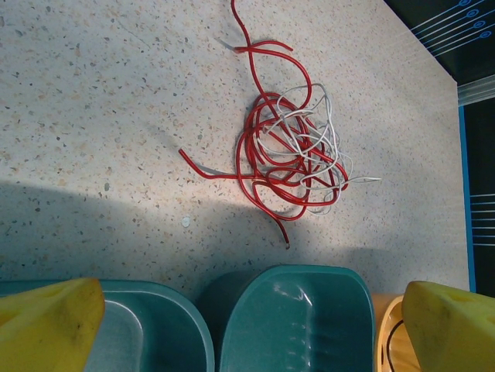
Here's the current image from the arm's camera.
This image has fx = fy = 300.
1. What is the Euclidean distance from the gripper fingertips to the big teal tray near (151, 331) (centimetres)?
13.9 centimetres
